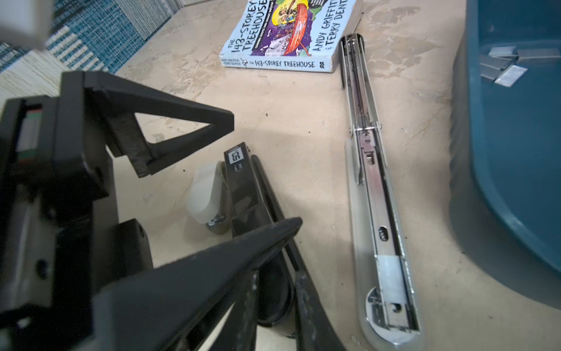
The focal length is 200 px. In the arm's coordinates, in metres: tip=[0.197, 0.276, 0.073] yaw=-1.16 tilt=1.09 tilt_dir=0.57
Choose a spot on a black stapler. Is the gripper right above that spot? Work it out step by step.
Black stapler: pixel (240, 188)
Going straight down, the gripper lands at: (275, 285)
Offset right in the image: about -0.032 m
Offset up in the image: about 0.063 m
Image right, in the arm's axes = (cos(yaw), sin(yaw)) = (cos(-1.16), sin(-1.16)) = (0.399, -0.917)
Image up, in the arm's axes = (-sin(yaw), cos(yaw)) = (0.917, 0.399)
Move = offset right * image right + offset up * image up = -0.032 * (0.399, -0.917) + 0.063 * (0.917, 0.399) = (0.045, 0.054) m
Target = tip + move = (0.197, 0.276) + (0.045, 0.054) = (0.242, 0.330) m
Distance to move = sqrt(0.045^2 + 0.054^2) = 0.070 m
Lined up (within 0.02 m)? 0.070 >= 0.02, so no
